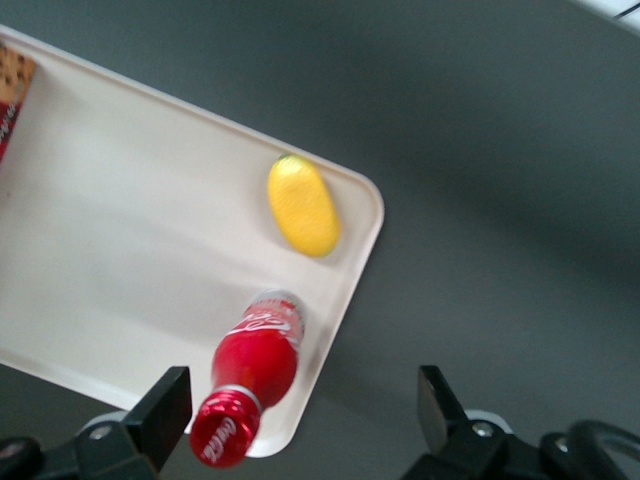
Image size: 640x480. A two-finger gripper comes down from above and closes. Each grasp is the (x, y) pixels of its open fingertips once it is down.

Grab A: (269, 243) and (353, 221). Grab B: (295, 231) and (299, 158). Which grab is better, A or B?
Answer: A

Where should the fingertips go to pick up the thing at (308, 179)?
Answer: [[265, 222], [340, 191]]

